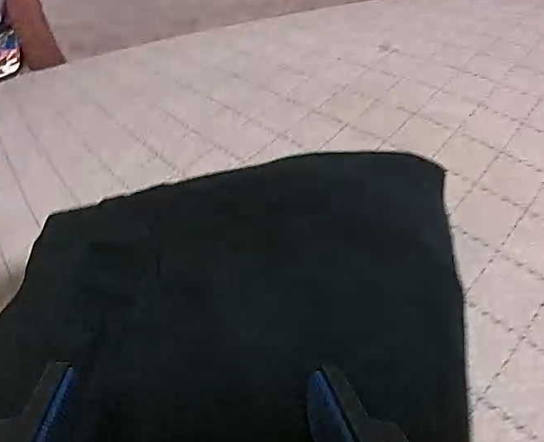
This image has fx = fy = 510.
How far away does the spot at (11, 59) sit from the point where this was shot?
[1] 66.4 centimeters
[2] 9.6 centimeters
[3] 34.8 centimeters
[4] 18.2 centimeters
1
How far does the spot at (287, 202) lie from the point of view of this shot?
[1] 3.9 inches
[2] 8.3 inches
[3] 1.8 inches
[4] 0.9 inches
2
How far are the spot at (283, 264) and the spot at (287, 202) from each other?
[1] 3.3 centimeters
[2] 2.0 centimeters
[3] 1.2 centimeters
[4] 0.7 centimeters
1
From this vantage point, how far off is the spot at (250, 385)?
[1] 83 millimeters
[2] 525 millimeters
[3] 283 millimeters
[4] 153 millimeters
4
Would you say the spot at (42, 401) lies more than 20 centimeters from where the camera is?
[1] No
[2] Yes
1
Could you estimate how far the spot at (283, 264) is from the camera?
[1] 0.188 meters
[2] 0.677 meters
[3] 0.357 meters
1
